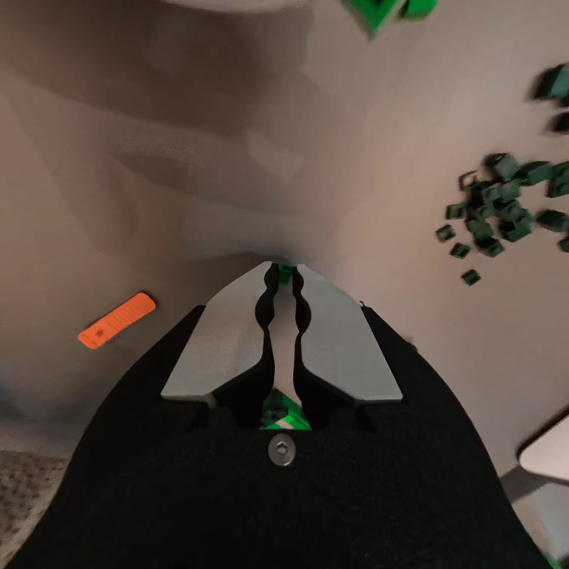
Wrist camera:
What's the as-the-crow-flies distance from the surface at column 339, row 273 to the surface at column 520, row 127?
Looks like 4.5 in.
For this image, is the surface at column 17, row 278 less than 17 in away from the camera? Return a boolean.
True
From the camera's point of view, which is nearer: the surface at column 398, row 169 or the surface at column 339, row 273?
The surface at column 398, row 169.
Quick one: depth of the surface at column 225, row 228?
The surface at column 225, row 228 sits about 5.9 in away.
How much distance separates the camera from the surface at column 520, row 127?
It's roughly 4.6 in from the lens.
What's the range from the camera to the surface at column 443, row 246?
The surface at column 443, row 246 sits about 5.8 in away.
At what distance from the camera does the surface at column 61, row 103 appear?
That's 4.9 in.
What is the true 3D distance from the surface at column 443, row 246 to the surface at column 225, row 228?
5.3 in or so.
